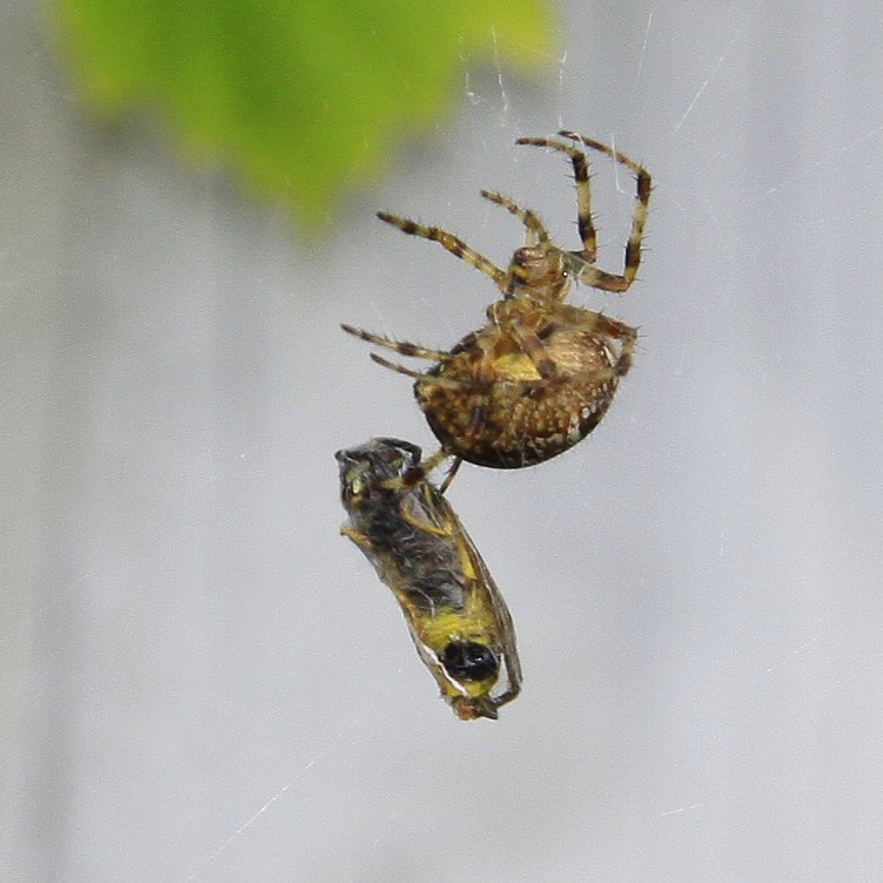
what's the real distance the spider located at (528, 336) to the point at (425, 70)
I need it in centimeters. Taking depth into account, the spider located at (528, 336) and the point at (425, 70) are 2.1 centimetres apart.
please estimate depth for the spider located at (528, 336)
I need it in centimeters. In camera coordinates, the spider located at (528, 336) has a depth of 8.5 centimetres.
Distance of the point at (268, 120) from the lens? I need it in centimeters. The z-distance from the camera to the point at (268, 120) is 9.8 centimetres.
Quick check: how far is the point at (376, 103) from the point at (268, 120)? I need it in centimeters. The 3D distance between the point at (376, 103) and the point at (268, 120) comes to 0.7 centimetres.
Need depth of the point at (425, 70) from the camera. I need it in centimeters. The point at (425, 70) sits 9.8 centimetres from the camera.
